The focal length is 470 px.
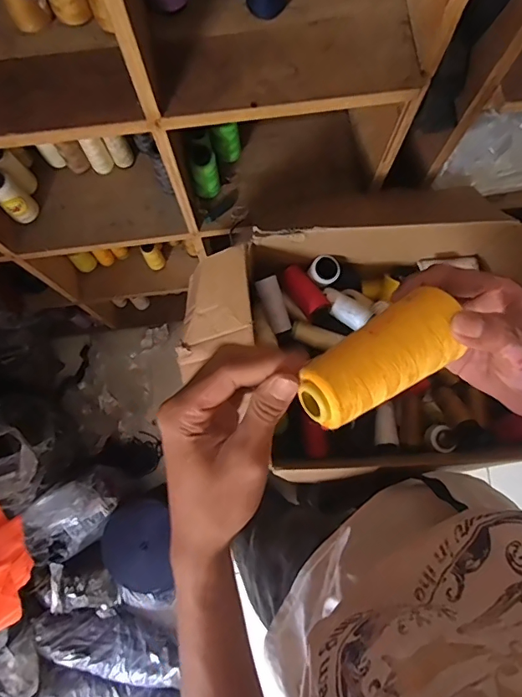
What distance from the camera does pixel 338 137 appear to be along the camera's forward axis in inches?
35.10

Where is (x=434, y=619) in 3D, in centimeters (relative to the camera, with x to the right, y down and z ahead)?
(12.0, 18.7, 32.5)

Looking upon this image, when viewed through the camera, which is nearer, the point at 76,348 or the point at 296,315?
the point at 296,315

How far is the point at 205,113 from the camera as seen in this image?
1.867ft

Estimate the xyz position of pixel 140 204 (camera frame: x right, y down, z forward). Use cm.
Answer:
(-22.7, -27.1, 88.8)

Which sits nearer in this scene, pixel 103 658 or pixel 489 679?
pixel 489 679

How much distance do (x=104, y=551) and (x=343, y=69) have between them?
1225 mm

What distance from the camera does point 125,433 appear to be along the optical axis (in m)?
1.35

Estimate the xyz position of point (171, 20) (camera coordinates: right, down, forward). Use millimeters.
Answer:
(-109, -397, 571)

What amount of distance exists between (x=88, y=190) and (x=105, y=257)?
279mm

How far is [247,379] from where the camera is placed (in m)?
0.28

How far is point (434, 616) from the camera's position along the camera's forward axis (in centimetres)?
33.0

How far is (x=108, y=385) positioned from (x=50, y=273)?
0.46 metres

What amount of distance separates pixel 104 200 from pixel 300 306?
0.43m

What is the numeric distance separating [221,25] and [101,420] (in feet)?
3.67

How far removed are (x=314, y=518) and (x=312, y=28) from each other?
0.67m

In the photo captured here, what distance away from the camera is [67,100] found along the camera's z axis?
22.11 inches

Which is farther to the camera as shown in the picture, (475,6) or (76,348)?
(76,348)

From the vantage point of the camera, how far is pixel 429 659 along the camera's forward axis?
0.933ft

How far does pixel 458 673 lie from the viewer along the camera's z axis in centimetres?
26.4

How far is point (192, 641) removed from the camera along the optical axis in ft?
0.96

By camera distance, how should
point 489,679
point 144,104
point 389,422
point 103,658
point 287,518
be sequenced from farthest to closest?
point 103,658 > point 389,422 > point 287,518 > point 144,104 > point 489,679

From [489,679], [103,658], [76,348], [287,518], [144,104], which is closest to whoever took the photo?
[489,679]
